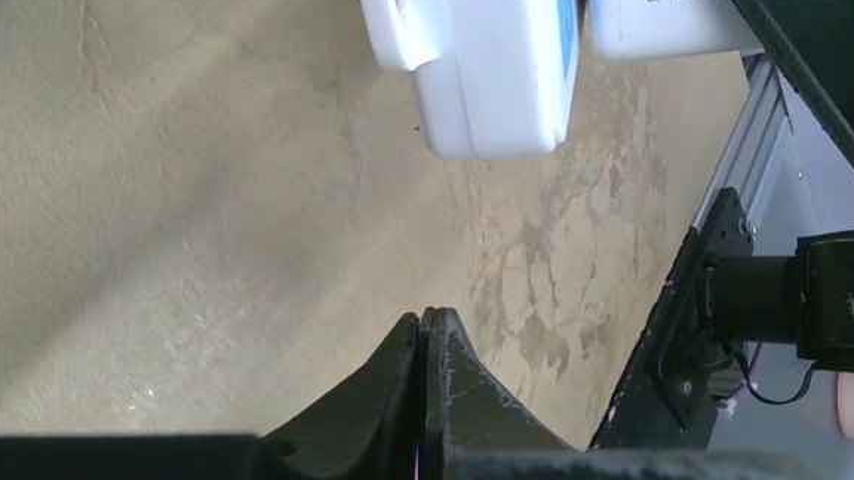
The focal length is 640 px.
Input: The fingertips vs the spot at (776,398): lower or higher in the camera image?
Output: Higher
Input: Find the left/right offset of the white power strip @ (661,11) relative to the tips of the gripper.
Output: Right 5.5 centimetres
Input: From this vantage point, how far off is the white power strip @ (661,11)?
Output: About 14.9 centimetres
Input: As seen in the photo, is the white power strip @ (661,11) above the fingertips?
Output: Yes
